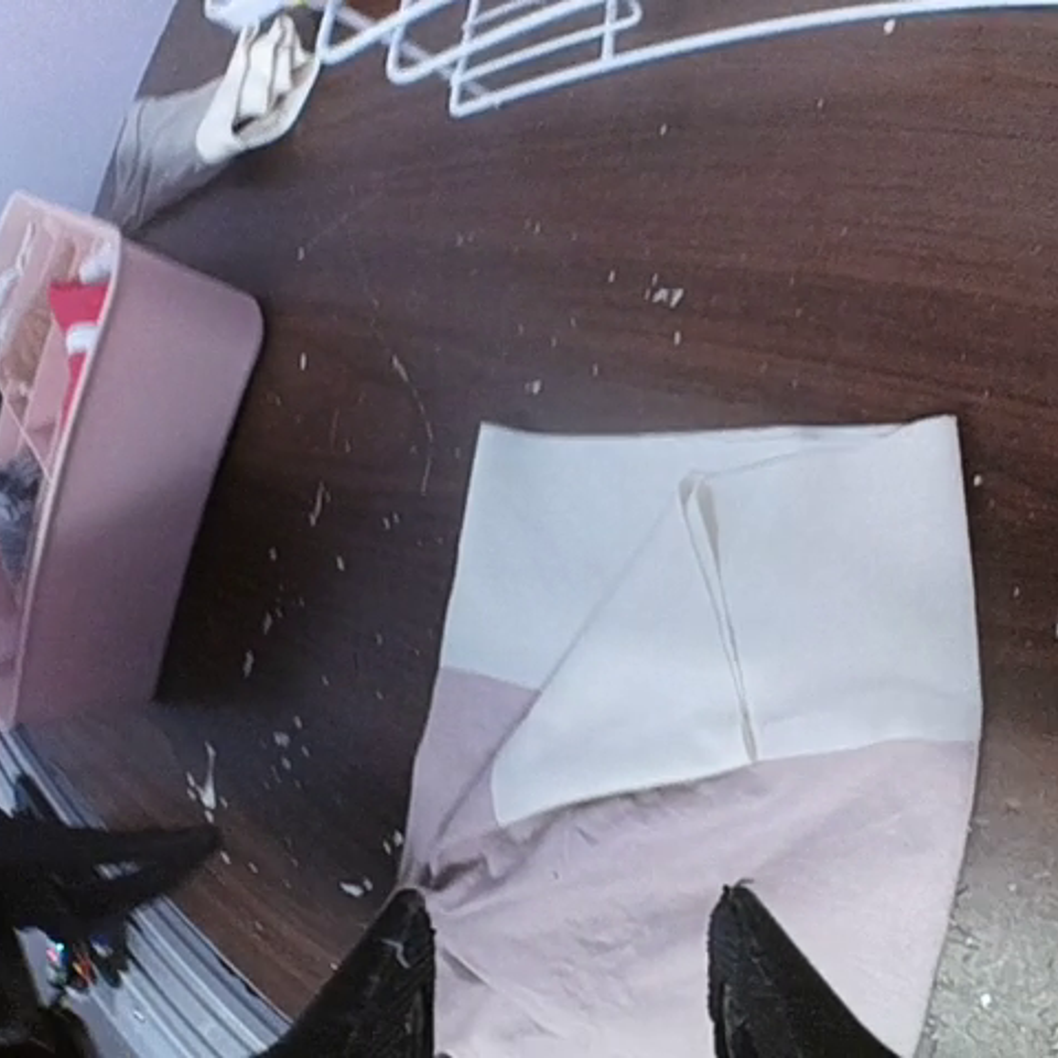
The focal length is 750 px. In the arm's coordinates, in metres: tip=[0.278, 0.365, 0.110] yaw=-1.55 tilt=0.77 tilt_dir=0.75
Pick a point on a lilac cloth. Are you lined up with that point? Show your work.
Lilac cloth: pixel (571, 913)
Where the gripper would land if it went straight down: (785, 783)
Gap right in the image ~ -0.062 m
Gap up in the image ~ -0.044 m
Image right, in the arm's axes = (cos(yaw), sin(yaw)) = (cos(-1.55), sin(-1.55)) = (0.021, -1.000)
Image up, in the arm's axes = (-sin(yaw), cos(yaw)) = (1.000, 0.021)
Move = gap right * image right + gap up * image up = -0.062 * (0.021, -1.000) + (-0.044) * (1.000, 0.021) = (-0.045, 0.061) m
Goal = tip + move = (0.278, 0.365) + (-0.045, 0.061) = (0.233, 0.426) m
Distance to move = sqrt((-0.045)**2 + 0.061**2) = 0.076 m
Lined up (within 0.02 m)? 0.076 >= 0.02, so no
